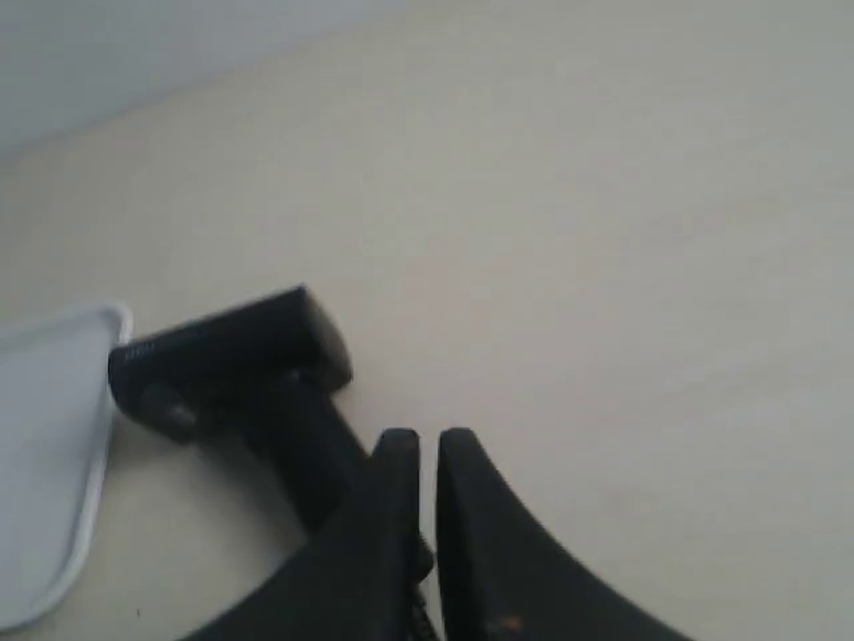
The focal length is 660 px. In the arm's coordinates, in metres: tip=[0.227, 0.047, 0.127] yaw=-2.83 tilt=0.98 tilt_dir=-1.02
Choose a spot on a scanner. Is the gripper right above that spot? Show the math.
Scanner: at (227, 361)
Going straight down, the gripper lands at: (560, 612)
Gap right in the picture ≈ -0.129 m
Gap up in the picture ≈ 0.099 m
Picture right, in the arm's axes = (cos(yaw), sin(yaw)) = (cos(-2.83), sin(-2.83)) = (-0.952, -0.307)
Picture up, in the arm's axes = (-sin(yaw), cos(yaw)) = (0.307, -0.952)
Move = gap right * picture right + gap up * picture up = -0.129 * (-0.952, -0.307) + 0.099 * (0.307, -0.952) = (0.153, -0.055) m
Goal = tip + move = (0.227, 0.047) + (0.153, -0.055) = (0.380, -0.008) m
Length of the move = sqrt(0.153^2 + (-0.055)^2) = 0.163 m
Lined up (within 0.02 m)? 0.163 >= 0.02, so no
